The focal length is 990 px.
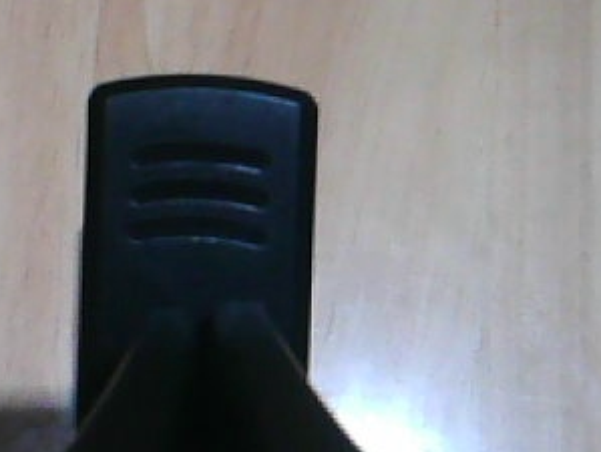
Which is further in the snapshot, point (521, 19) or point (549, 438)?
point (521, 19)

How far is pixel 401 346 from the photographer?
0.709 ft

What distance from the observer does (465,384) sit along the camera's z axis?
21.5cm

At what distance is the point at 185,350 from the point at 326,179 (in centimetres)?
12.3

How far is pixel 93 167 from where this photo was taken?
134 millimetres

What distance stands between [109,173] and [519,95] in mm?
128

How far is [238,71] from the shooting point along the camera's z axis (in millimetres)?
232

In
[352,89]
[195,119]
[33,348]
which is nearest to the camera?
[195,119]

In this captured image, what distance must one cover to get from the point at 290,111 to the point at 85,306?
0.126 ft

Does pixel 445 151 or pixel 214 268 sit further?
pixel 445 151

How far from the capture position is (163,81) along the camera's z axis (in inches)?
5.22

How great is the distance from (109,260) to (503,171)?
11.9 cm

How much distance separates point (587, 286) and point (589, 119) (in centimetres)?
3.8

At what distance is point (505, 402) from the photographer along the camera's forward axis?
0.214 m

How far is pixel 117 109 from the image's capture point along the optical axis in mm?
132

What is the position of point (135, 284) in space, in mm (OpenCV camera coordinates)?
(-22, 8, 133)

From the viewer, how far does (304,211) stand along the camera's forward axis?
0.136 meters

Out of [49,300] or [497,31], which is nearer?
[49,300]

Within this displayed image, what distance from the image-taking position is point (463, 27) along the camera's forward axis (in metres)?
0.237

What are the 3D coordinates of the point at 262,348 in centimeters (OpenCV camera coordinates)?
(-0.4, 1.3, 10.5)

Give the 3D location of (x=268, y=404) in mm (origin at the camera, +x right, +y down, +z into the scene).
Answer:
(-3, 17, 94)

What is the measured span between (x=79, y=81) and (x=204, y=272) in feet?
0.366

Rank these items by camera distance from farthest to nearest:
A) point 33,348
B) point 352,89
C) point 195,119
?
point 352,89 → point 33,348 → point 195,119
